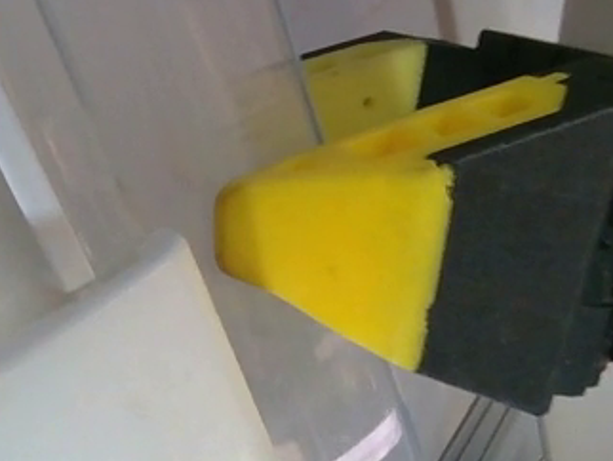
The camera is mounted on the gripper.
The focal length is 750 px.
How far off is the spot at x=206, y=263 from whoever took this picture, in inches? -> I'd say 5.3 in.
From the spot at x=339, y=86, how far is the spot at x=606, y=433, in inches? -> 26.5 in or so.
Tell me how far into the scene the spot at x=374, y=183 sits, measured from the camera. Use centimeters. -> Depth: 11.8 cm.
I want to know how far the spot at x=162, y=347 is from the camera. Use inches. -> 4.4 in from the camera.
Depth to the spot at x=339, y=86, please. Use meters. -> Roughly 0.172 m.
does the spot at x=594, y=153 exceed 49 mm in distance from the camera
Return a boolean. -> True
